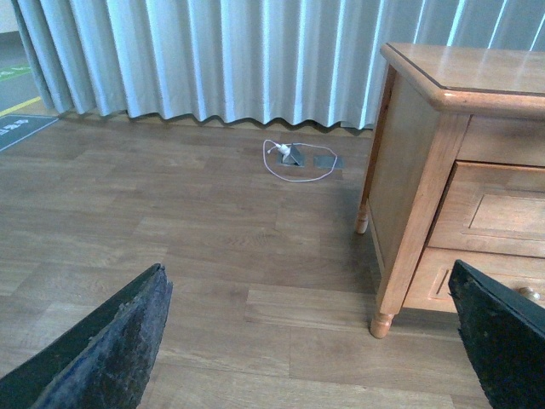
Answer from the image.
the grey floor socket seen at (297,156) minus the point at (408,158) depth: 92.3 cm
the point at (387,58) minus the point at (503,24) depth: -66.1 cm
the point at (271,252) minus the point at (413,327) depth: 20.8 cm
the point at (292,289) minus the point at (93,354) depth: 76.5 cm
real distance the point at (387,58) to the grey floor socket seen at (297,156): 80.9 cm
